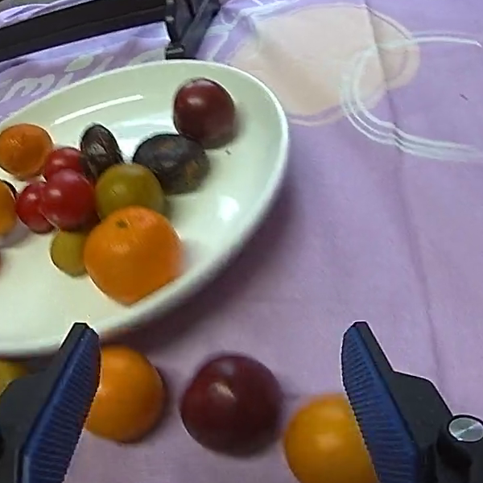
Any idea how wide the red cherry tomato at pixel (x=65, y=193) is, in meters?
0.028 meters.

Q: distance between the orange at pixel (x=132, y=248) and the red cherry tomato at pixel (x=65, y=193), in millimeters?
53 millimeters.

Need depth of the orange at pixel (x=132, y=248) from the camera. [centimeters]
21.6 centimeters.

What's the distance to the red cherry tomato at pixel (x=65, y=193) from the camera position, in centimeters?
24.0 centimeters.

